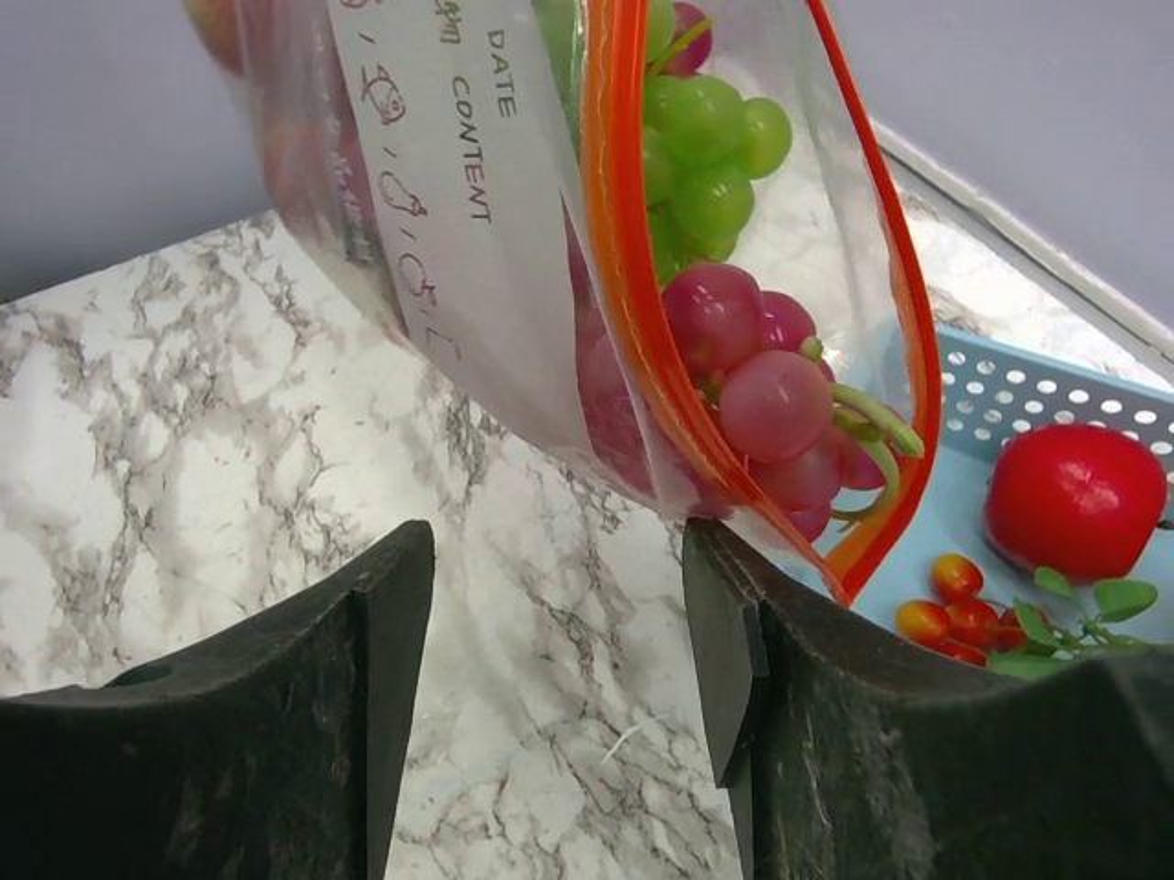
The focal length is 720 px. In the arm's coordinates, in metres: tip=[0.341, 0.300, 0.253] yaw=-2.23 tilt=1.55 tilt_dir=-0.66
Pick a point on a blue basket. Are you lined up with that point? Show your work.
Blue basket: at (1004, 393)
Going straight down, the gripper lands at: (604, 794)
Offset right in the picture ≈ 0.222 m
Offset up in the picture ≈ 0.176 m
Picture right, in the arm's axes = (cos(yaw), sin(yaw)) = (cos(-2.23), sin(-2.23)) = (-0.612, -0.790)
Picture up, in the arm's axes = (-sin(yaw), cos(yaw)) = (0.790, -0.612)
Move = offset right * picture right + offset up * picture up = 0.222 * (-0.612, -0.790) + 0.176 * (0.790, -0.612) = (0.003, -0.283) m
Target = tip + move = (0.341, 0.300) + (0.003, -0.283) = (0.344, 0.017) m
Length of the move = sqrt(0.003^2 + (-0.283)^2) = 0.283 m
Lined up (within 0.02 m)? 0.283 >= 0.02, so no
